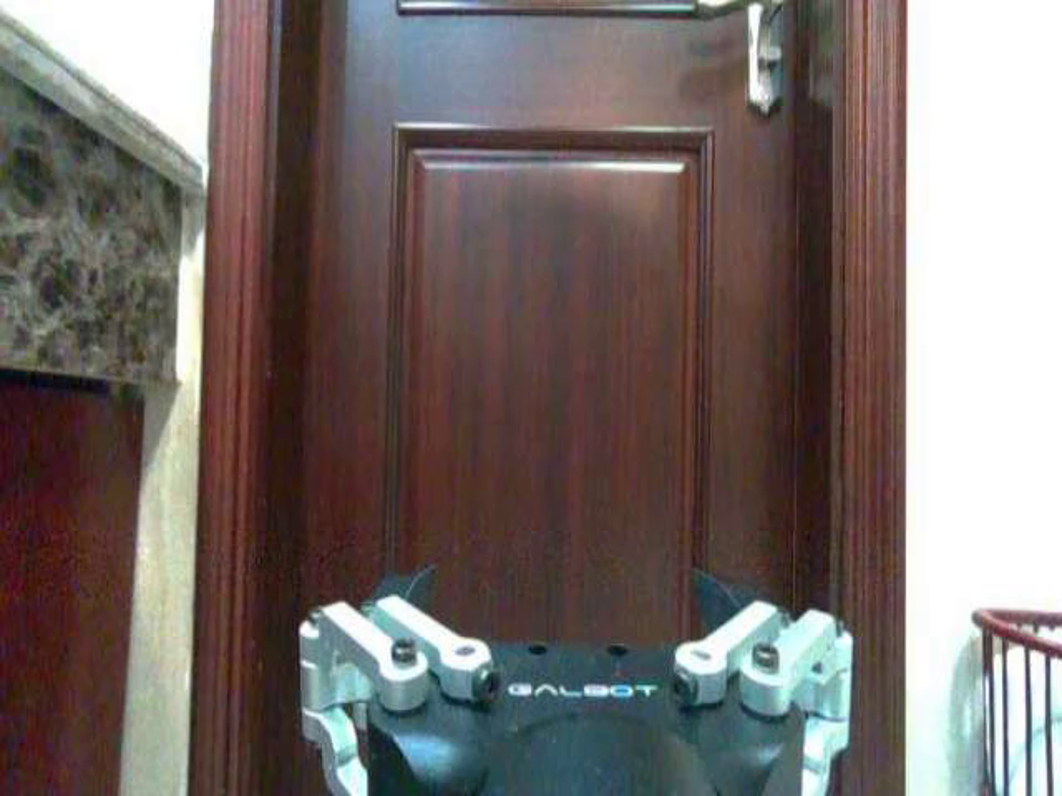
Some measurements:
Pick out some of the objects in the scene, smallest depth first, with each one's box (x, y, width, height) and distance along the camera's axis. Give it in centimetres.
red metal basket: [972, 610, 90, 186], 53.8 cm
dark brown wooden door: [292, 0, 504, 643], 74.8 cm

